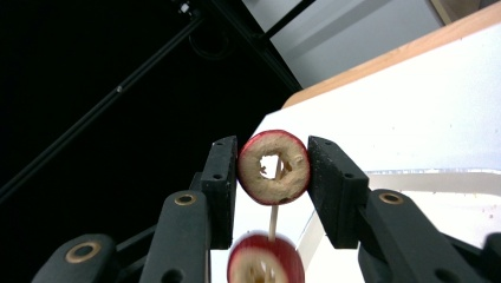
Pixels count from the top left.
More than 0.6 in wide: is that true of the cored fruit slice @ column 273, row 191?
(1) No
(2) Yes
(2)

